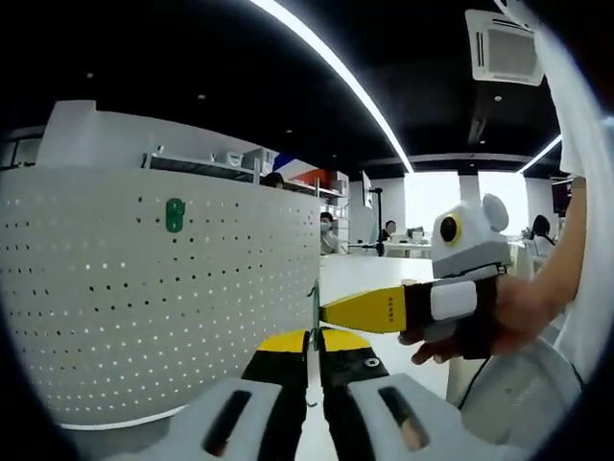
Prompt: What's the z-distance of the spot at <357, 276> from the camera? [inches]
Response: 47.3 in.

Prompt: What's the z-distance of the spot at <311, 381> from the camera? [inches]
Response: 12.6 in.

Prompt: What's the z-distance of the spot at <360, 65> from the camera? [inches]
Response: 68.0 in.

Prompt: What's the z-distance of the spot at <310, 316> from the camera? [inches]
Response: 19.0 in.

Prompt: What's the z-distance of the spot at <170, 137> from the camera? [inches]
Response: 78.5 in.

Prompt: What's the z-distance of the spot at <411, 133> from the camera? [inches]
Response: 130.5 in.

